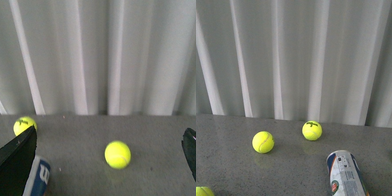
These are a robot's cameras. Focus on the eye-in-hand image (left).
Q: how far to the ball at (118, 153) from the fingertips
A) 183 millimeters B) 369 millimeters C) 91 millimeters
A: B
